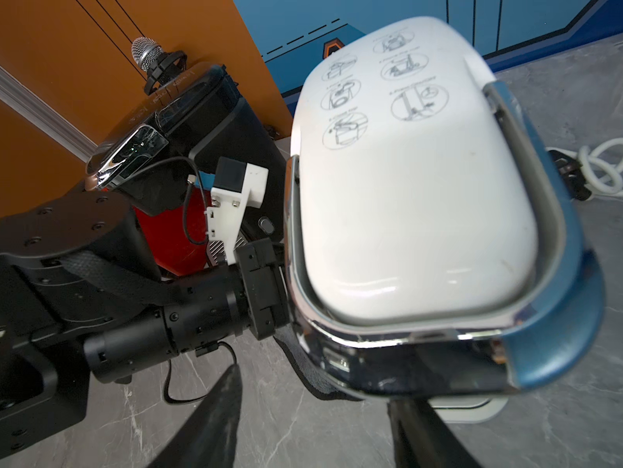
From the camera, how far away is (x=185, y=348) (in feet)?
0.66

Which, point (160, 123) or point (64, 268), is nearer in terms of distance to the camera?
point (64, 268)

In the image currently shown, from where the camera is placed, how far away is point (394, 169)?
0.303 feet

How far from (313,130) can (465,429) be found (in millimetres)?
267

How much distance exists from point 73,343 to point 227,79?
0.914 ft

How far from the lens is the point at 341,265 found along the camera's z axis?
9.4cm

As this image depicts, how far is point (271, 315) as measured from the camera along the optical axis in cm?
19.1

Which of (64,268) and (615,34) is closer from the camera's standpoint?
(64,268)

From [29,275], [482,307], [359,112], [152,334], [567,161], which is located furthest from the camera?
[567,161]

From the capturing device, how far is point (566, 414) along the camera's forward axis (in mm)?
210

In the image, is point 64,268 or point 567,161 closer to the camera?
point 64,268

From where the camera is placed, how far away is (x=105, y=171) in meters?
0.28

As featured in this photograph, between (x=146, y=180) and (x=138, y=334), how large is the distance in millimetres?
188

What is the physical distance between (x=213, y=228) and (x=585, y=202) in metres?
0.39

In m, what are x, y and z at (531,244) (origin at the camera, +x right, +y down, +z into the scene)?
(0.060, 0.003, 0.070)

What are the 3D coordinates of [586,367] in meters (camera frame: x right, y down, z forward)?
(0.230, 0.103, 0.218)

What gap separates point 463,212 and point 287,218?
0.07 meters

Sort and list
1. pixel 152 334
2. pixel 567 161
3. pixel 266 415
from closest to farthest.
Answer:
pixel 152 334 → pixel 567 161 → pixel 266 415

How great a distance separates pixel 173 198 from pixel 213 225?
140mm

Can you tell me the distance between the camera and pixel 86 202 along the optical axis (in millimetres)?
162

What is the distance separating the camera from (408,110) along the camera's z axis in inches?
4.25

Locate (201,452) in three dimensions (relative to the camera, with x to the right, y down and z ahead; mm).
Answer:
(-26, 48, 63)

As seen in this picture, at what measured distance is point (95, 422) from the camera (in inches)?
16.25
